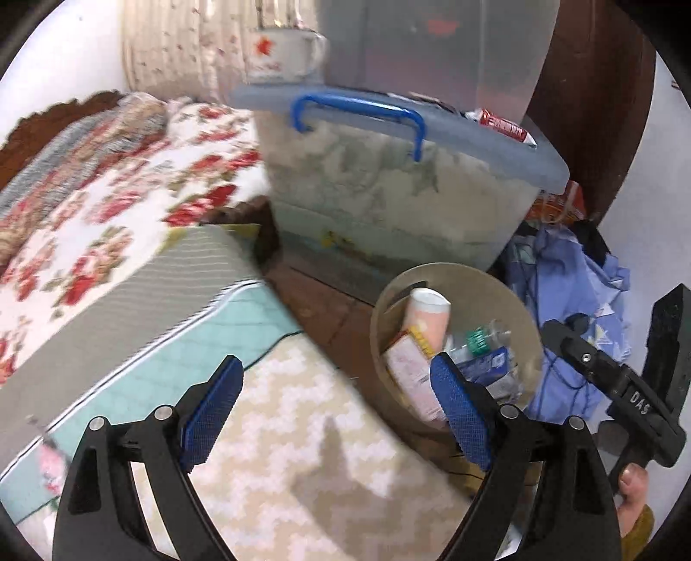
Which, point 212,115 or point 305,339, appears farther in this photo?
point 212,115

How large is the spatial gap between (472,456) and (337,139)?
333 millimetres

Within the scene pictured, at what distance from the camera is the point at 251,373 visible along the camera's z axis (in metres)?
0.225

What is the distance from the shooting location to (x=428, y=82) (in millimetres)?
242

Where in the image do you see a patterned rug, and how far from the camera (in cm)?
(302,453), 18.0 cm

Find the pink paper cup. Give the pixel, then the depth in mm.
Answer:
[428, 317], 327 mm

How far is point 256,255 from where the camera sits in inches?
22.17

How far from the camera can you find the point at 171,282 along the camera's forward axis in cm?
29.0

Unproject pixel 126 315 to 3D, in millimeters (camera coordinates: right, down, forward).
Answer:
(-268, 32, 255)

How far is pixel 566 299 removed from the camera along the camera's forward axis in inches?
17.56

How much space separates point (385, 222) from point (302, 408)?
25.8cm

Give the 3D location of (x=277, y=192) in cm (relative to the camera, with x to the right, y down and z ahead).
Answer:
(-10.4, -16.6, 42.3)

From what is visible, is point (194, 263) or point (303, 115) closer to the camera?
point (303, 115)

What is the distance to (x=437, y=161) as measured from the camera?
0.822 ft

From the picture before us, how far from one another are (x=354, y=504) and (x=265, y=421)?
101 mm

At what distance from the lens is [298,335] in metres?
0.253

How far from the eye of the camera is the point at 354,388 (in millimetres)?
222

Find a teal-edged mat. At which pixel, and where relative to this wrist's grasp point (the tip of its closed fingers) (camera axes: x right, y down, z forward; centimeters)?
(173, 345), offset (-17.4, 2.4, 10.5)

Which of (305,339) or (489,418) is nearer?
(489,418)

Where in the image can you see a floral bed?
[108, 173]

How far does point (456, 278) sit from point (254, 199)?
0.427 metres

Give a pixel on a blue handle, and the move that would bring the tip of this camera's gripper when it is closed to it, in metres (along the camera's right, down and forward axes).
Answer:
(388, 110), offset (0.048, -0.205, 0.076)

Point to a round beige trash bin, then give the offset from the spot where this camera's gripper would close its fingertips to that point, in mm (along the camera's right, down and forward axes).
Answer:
[529, 322], offset (247, 7, 146)
